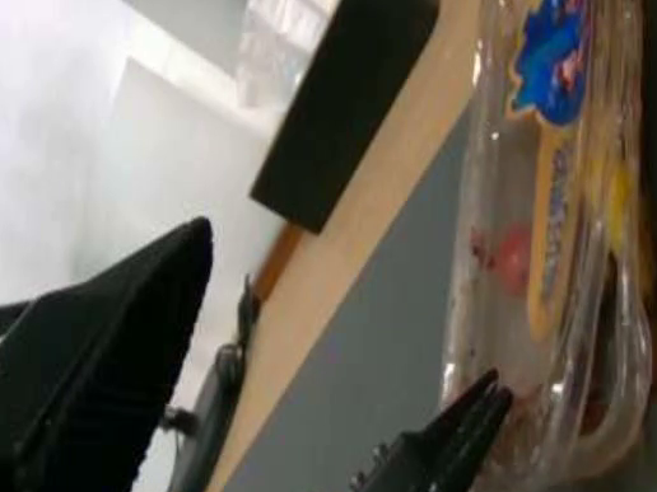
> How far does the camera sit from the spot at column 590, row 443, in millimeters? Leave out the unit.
173
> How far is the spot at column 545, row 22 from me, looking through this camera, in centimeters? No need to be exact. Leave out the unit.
24
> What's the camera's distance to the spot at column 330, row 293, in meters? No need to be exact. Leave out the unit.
0.54
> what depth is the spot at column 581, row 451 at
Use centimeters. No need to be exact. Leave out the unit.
18
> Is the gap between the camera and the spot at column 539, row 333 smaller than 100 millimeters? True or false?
false
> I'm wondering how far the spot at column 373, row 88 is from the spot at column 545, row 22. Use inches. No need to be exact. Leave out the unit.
13
